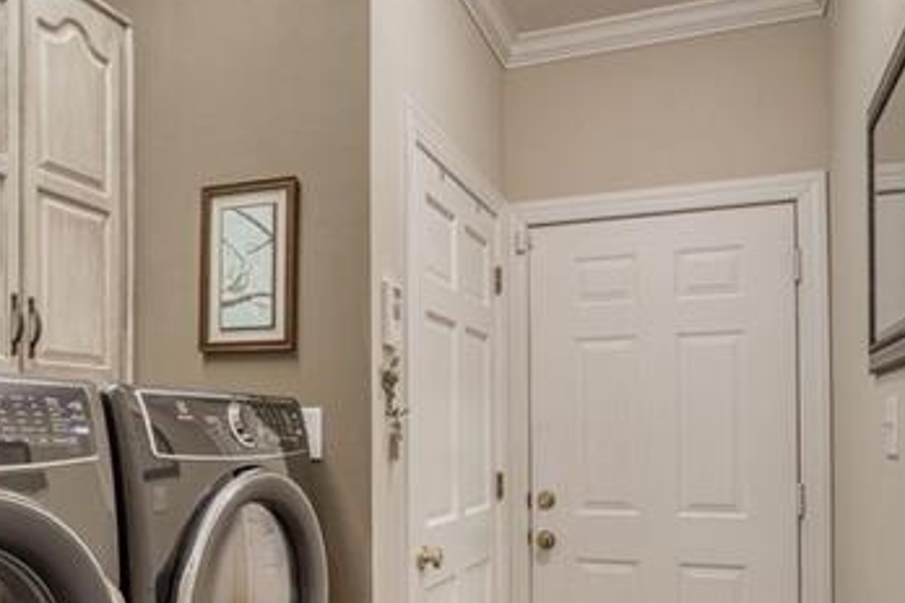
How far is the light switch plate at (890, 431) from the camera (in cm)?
192.4
